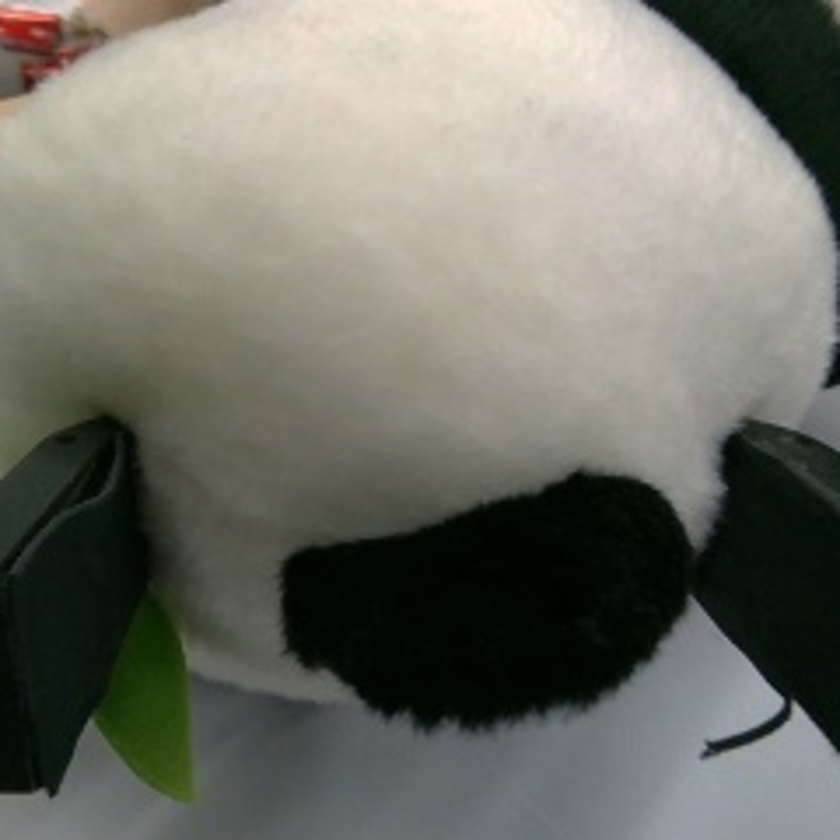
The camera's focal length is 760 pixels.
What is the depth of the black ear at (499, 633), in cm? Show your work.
True size ≈ 2.1 cm
Edge pixels: (466, 513), (523, 715)
Apparent size = √((523 − 466)² + (715 − 513)²) = 210 px
Distance from the camera = focal length × true size / apparent size = 760 × 2.1 / 210 = 7.6 cm
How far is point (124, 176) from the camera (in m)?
0.093
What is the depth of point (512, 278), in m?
0.091
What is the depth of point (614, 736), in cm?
15.4
